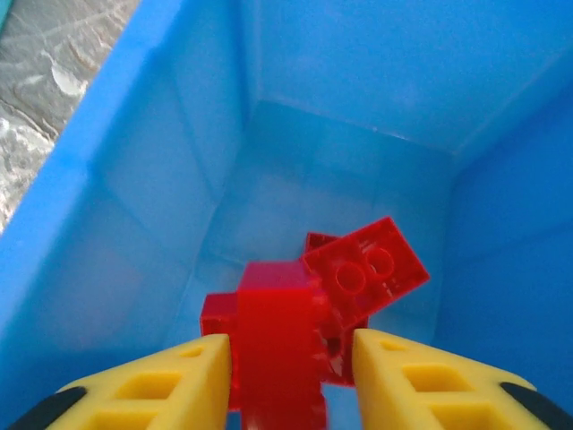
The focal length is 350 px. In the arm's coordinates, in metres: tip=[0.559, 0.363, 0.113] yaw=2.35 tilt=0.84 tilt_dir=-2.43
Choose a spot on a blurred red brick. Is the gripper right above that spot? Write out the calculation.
Blurred red brick: pixel (277, 349)
Spot straight below the gripper: (291, 347)
Offset right in the image ≈ -0.004 m
Offset up in the image ≈ -0.001 m
Image right, in the arm's axes = (cos(yaw), sin(yaw)) = (cos(2.35), sin(2.35)) = (-0.703, 0.711)
Image up, in the arm's axes = (-sin(yaw), cos(yaw)) = (-0.711, -0.703)
Move = offset right × image right + offset up × image up = -0.004 × (-0.703, 0.711) + (-0.001) × (-0.711, -0.703) = (0.004, -0.002) m
Goal = tip + move = (0.559, 0.363) + (0.004, -0.002) = (0.563, 0.361) m
Distance to move = √(0.004² + (-0.002)²) = 0.004 m
Lined up (within 0.02 m)? 0.004 < 0.02, so yes
